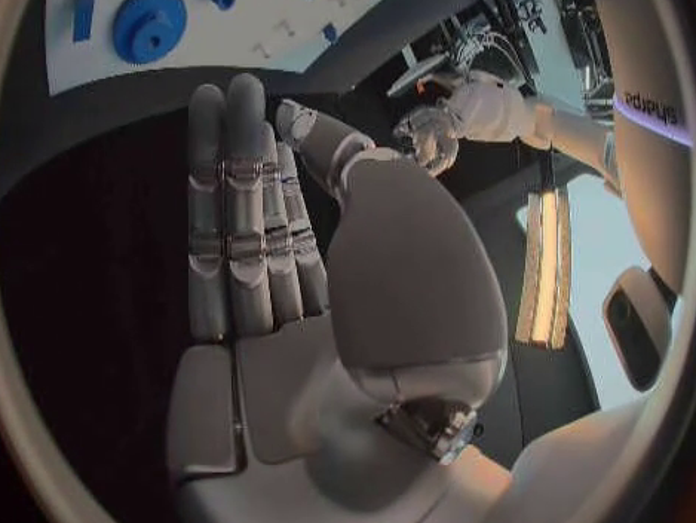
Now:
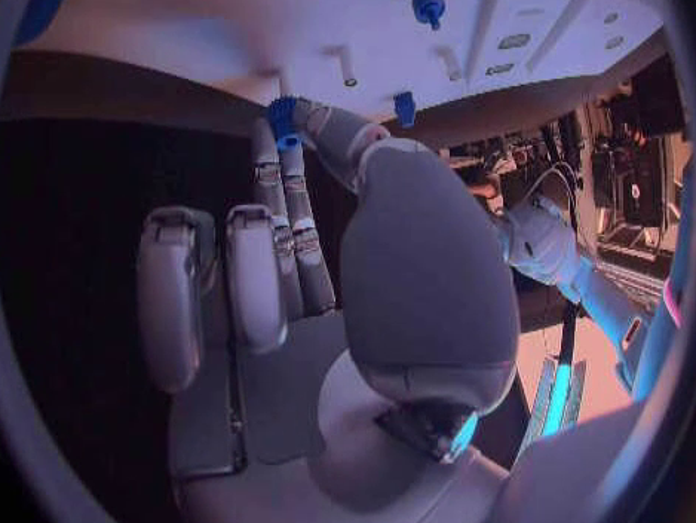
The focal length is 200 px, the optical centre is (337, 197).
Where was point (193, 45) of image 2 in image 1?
[220, 49]
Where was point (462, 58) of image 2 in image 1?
out of view
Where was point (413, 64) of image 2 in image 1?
[322, 10]
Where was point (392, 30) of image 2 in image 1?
[302, 4]
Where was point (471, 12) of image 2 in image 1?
out of view
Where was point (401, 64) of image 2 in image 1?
[315, 14]
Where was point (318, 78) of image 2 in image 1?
[277, 40]
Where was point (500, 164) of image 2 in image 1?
[466, 52]
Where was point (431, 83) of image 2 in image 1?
[340, 13]
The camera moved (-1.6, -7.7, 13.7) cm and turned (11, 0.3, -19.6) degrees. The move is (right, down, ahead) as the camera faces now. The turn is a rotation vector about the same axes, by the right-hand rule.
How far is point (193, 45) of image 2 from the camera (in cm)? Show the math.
Match in image 1: (220, 49)
Lens distortion: too large to triangulate
Estimated depth ~ 7.4 cm
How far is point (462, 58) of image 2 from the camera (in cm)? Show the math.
Match in image 1: out of view, so can't triangulate
Estimated depth ~ 12.3 cm
